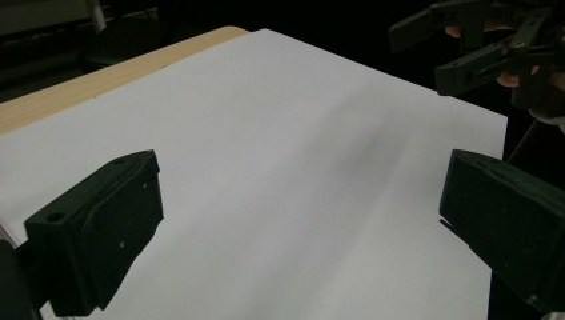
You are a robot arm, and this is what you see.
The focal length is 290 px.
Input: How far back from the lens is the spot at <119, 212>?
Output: approx. 70 millimetres
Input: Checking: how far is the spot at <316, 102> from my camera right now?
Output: approx. 447 millimetres
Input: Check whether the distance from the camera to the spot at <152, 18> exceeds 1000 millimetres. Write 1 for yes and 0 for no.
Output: 1
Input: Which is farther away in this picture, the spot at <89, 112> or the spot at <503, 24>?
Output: the spot at <89, 112>
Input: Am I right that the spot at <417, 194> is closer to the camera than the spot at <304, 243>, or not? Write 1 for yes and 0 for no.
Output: 0
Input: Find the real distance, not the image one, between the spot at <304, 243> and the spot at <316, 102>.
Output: approx. 246 millimetres
